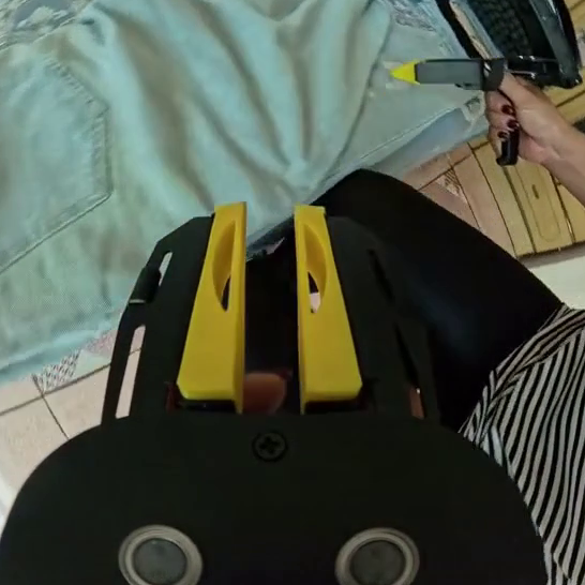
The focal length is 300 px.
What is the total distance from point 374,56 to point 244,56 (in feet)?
0.831

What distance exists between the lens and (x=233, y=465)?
5.2cm

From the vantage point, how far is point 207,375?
69mm

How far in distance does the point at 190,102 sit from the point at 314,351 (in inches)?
10.06

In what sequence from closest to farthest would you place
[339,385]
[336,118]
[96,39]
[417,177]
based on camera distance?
1. [339,385]
2. [96,39]
3. [336,118]
4. [417,177]

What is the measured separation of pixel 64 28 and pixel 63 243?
218mm

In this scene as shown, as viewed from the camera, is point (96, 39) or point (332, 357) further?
point (96, 39)

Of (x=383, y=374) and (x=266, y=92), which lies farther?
(x=266, y=92)

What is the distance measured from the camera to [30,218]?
0.524ft

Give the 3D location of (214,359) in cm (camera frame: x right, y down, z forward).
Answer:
(-1.9, 1.7, 7.2)

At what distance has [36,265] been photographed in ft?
0.536

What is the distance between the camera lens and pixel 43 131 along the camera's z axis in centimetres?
16.0

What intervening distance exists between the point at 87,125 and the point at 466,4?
86.1cm

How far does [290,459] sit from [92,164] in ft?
0.776

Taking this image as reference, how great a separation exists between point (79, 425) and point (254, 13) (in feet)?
3.167

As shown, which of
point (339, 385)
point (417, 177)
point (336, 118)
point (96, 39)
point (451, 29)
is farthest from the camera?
point (417, 177)

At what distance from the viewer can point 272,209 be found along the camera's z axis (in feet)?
0.815

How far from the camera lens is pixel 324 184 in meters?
0.299

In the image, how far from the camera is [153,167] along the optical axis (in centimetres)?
20.7

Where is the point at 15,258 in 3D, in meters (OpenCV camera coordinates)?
(-0.192, -0.011, 0.155)

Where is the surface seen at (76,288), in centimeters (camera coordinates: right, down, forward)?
(-14.9, 0.5, 17.8)

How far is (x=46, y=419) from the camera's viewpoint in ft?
2.000

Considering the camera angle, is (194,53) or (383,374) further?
(194,53)
